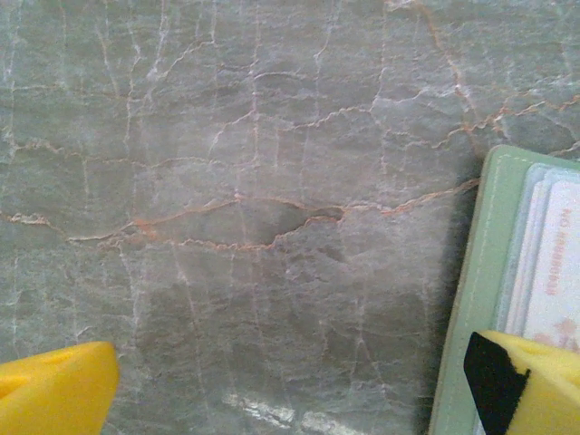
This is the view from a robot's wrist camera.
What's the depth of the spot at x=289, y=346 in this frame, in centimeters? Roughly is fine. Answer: 12 centimeters
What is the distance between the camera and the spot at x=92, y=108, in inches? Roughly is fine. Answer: 5 inches
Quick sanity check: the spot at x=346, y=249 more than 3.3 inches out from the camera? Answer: Yes
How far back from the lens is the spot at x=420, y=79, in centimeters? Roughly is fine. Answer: 12 centimeters
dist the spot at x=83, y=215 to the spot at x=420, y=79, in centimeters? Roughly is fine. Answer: 13 centimeters
